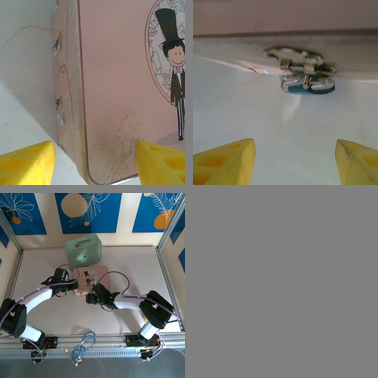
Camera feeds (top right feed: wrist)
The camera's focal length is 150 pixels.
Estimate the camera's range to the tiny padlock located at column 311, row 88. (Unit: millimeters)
About 111 mm
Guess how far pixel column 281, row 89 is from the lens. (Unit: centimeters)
About 14.4 cm
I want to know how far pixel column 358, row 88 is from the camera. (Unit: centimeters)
About 11.0 cm
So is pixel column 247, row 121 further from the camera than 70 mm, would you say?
Yes
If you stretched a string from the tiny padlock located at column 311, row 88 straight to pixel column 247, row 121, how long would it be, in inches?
About 3.4 in
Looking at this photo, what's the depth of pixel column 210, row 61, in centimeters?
About 20.0 cm
